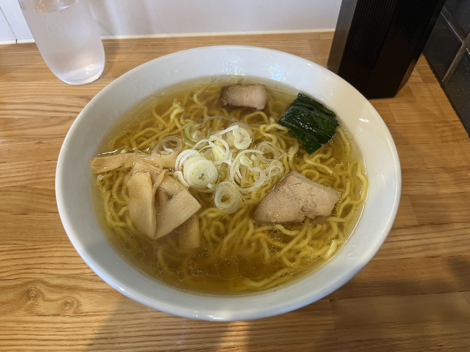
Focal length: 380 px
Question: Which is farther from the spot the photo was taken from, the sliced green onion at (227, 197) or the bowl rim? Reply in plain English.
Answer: That's the sliced green onion.

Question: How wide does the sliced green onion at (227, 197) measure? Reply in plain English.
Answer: Just about 0.7 in.

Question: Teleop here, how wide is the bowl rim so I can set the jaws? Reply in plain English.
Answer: The bowl rim: about 6.8 in.

